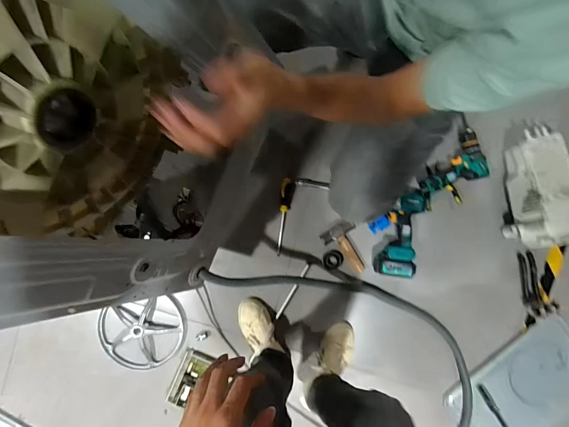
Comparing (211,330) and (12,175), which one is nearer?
(12,175)

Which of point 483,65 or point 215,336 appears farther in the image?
point 215,336

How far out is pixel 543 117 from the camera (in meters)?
0.95

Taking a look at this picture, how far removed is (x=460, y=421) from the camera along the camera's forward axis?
3.384 feet

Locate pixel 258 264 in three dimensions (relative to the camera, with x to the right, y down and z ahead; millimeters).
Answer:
(-83, 165, 1032)

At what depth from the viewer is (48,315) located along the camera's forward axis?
0.48 metres

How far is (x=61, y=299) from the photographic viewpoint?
18.88 inches

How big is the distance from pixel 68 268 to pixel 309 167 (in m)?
0.73

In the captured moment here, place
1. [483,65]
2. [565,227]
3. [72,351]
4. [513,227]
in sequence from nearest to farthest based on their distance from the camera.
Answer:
[483,65] → [565,227] → [513,227] → [72,351]

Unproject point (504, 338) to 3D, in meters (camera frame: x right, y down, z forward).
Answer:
(0.709, 0.401, 1.037)

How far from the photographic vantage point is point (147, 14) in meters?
0.43

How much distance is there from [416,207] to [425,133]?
375mm

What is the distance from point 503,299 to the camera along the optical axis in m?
1.03

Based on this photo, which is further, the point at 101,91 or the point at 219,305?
the point at 219,305

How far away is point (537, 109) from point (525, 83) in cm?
78.2

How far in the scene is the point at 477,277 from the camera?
105.0cm

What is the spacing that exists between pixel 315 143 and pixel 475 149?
0.47 metres

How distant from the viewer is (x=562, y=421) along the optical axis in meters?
1.06

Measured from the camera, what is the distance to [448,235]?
1.05 m

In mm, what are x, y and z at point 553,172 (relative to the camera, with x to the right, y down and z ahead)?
(754, -116, 904)

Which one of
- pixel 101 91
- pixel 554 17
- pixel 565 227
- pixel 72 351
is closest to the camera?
pixel 554 17

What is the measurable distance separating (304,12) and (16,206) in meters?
0.64

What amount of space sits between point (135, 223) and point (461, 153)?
1.00 meters
